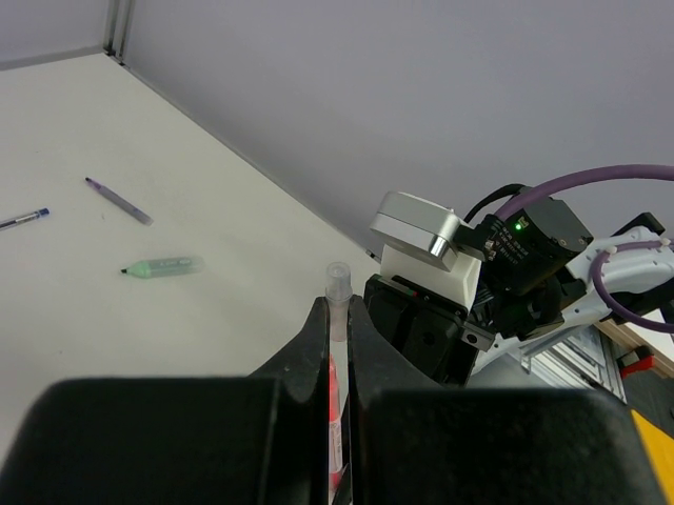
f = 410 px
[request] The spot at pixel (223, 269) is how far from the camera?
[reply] Around 59.2 cm.
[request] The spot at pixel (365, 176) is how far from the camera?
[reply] Around 77.1 cm.
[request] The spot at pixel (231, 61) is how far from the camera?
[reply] Around 74.0 cm.
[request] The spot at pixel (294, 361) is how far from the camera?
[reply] Around 8.9 cm.
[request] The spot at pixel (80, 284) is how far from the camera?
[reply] Around 47.4 cm.
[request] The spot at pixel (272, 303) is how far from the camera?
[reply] Around 60.0 cm.
